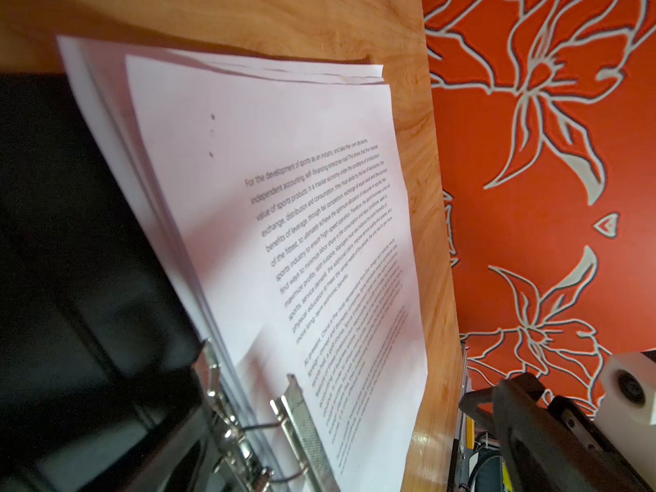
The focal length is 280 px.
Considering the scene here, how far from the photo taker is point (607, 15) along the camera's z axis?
32.5cm

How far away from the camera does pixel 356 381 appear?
0.607 feet

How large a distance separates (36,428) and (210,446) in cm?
4.2

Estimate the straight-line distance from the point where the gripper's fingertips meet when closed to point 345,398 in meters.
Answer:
0.087

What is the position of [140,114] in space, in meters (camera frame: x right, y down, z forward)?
(-0.051, -0.034, 0.082)

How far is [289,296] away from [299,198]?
0.147 ft

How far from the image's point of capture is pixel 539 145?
0.424 metres

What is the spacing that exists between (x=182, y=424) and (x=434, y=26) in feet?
1.866

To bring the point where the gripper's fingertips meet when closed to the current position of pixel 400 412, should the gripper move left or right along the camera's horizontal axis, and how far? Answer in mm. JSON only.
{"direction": "right", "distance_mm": 59}

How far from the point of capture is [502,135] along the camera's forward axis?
17.54 inches

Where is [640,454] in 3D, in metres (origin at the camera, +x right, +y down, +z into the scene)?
(0.217, 0.136, 0.172)

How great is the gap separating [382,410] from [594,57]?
0.523 metres

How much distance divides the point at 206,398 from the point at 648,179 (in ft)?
2.020

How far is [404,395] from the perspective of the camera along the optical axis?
0.262m

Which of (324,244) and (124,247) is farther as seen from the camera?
(324,244)

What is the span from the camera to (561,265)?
1.580 feet

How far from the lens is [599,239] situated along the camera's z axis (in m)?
0.433

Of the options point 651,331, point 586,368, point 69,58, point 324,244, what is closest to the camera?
point 69,58

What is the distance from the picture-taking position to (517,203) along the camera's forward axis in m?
0.477

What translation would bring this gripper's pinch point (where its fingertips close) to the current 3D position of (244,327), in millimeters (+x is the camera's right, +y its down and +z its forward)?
(-40, -20, 13)

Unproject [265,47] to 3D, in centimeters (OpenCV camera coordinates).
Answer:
(-2.8, -8.5, 12.7)

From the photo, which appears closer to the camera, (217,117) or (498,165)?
(217,117)

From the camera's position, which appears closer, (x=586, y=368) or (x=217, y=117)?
(x=217, y=117)

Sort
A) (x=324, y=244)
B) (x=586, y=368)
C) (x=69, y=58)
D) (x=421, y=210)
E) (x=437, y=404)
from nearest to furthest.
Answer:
1. (x=69, y=58)
2. (x=324, y=244)
3. (x=421, y=210)
4. (x=437, y=404)
5. (x=586, y=368)

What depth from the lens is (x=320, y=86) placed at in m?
0.156

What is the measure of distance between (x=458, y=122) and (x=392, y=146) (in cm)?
32.7

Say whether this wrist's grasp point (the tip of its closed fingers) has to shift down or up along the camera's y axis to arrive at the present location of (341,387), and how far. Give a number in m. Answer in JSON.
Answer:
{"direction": "down", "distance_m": 0.032}
